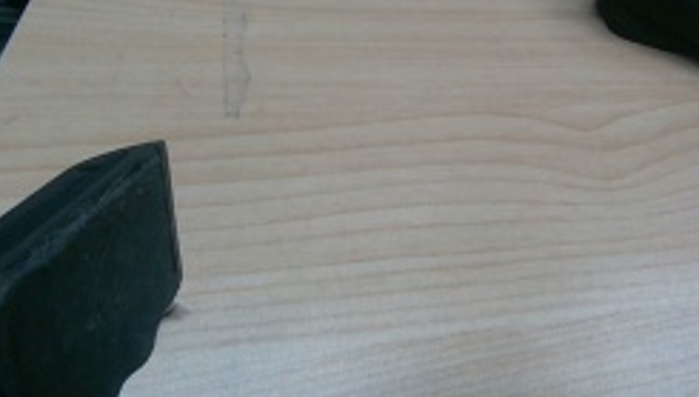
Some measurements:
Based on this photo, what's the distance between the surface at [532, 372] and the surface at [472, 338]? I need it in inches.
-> 0.6 in
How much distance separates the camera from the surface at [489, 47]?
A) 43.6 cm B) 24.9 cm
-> B) 24.9 cm
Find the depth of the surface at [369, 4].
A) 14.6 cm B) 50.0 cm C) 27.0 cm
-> C) 27.0 cm
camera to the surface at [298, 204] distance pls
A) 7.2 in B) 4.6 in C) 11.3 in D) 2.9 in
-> A) 7.2 in
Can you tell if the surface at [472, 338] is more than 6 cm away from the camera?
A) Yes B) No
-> A) Yes
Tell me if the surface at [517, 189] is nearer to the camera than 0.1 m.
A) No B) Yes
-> A) No
